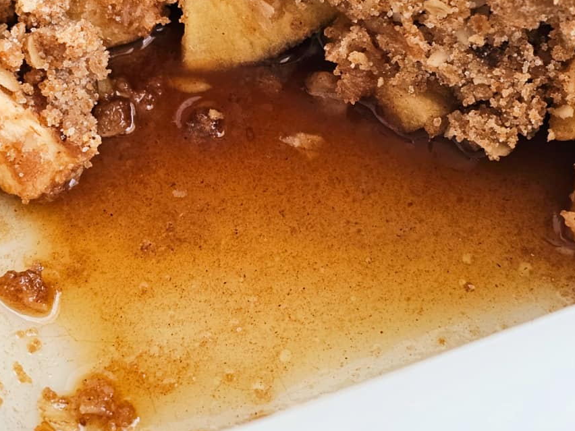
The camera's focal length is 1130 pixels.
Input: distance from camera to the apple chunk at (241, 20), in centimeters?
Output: Approx. 20.1 cm
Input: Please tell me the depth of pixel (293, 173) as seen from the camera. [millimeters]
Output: Approx. 207 mm
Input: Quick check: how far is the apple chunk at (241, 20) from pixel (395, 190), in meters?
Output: Approx. 0.042 m
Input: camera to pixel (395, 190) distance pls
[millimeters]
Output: Approx. 205 mm
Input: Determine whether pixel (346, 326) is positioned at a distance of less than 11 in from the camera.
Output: Yes
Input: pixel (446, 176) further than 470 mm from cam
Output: No
